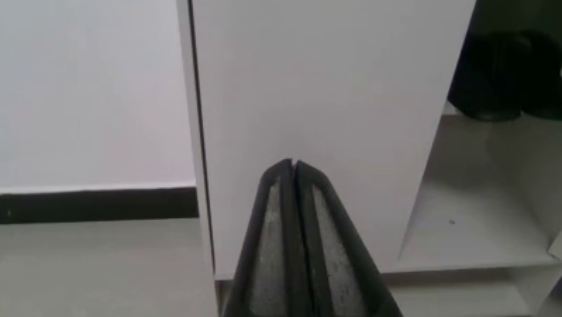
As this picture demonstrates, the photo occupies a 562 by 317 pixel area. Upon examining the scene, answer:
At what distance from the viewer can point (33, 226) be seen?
0.797 m

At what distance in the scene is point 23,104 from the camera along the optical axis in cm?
68.2

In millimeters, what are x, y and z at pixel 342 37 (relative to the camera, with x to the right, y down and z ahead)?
(50, -100, 397)

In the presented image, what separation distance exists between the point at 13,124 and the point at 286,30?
20.68 inches

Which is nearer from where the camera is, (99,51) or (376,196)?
(376,196)

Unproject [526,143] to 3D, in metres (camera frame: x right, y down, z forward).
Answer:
(0.366, -0.022, 0.716)

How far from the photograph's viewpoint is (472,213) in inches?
27.25

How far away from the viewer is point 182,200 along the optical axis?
800 mm

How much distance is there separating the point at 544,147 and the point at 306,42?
452mm

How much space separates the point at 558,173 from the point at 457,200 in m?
0.135

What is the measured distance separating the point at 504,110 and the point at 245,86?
294 mm

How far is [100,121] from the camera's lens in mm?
709

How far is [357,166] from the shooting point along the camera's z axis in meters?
0.484

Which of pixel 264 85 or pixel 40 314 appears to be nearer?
pixel 264 85

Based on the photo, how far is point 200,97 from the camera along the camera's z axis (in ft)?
1.331

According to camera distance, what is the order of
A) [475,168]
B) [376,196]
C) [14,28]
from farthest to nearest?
[475,168], [14,28], [376,196]

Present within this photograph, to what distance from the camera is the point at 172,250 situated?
2.514ft
